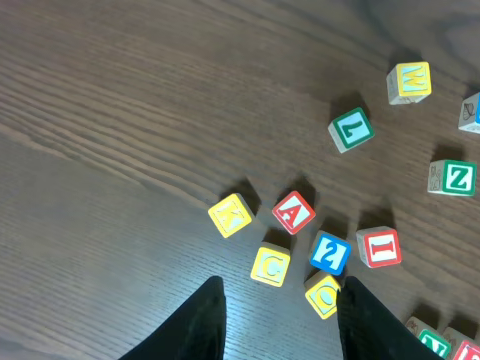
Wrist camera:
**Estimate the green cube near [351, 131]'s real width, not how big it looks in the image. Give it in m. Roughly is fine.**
About 0.03 meters

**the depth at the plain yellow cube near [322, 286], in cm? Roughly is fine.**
About 29 centimeters

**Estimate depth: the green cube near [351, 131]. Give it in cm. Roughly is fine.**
About 29 centimeters

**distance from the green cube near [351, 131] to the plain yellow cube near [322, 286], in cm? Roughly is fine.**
About 14 centimeters

